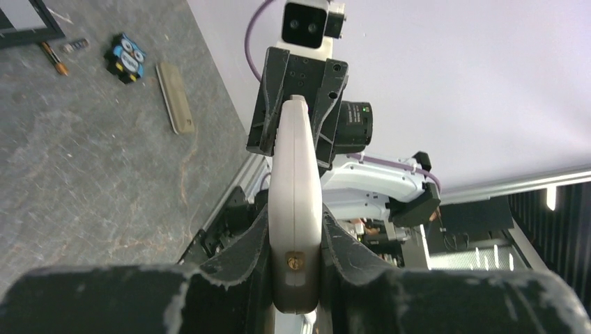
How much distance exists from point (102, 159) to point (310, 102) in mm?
302

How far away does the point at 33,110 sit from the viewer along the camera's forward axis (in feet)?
1.097

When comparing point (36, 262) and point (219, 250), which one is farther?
point (36, 262)

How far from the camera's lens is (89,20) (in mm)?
428

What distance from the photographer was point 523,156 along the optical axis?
2.600ft

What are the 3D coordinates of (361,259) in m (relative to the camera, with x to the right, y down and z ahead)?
(0.016, 0.025, 0.081)

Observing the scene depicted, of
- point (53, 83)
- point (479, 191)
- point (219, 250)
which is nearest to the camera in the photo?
point (219, 250)

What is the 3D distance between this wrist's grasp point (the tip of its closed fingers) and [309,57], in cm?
20.3

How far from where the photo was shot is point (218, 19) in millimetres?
727

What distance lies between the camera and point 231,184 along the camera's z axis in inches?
27.58

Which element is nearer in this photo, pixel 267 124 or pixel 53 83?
pixel 267 124

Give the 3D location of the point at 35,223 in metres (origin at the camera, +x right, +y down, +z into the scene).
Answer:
(-0.278, 0.059, 0.314)

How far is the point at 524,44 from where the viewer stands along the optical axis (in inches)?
26.30

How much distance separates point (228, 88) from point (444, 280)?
2.703 ft

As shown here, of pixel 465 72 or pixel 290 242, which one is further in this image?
pixel 465 72

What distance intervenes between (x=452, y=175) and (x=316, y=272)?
2.853ft

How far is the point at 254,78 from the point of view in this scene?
0.788 meters

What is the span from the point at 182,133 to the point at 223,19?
0.334m

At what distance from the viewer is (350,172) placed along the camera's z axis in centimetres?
44.5

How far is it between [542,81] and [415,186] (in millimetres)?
500

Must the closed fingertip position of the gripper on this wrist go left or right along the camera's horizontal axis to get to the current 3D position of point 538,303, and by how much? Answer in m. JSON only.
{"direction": "right", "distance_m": 0.027}

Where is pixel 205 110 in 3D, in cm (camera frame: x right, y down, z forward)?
(-21.0, -12.8, 66.4)

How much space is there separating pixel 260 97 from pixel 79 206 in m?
0.266

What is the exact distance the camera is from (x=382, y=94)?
0.769 meters

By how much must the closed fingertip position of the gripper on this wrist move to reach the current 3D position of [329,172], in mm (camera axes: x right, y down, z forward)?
(44, -12, 286)

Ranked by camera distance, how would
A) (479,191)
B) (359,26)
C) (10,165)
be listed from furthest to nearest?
(479,191) > (359,26) > (10,165)

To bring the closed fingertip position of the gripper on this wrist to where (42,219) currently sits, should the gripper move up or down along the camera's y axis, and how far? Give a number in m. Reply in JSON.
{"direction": "down", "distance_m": 0.037}
